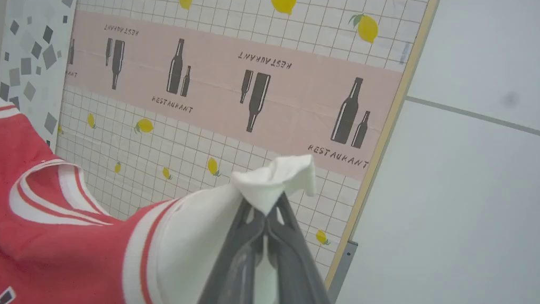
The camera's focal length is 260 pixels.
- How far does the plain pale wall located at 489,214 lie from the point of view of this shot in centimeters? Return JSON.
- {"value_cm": 83.1}
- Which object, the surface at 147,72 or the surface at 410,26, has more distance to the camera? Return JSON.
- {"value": "surface at 147,72"}
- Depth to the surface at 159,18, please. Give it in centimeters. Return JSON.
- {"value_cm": 92.2}
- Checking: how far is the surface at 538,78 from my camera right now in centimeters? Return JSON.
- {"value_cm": 78.7}
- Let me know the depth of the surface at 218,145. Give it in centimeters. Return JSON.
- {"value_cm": 88.5}
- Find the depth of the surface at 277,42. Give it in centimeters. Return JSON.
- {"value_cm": 80.6}
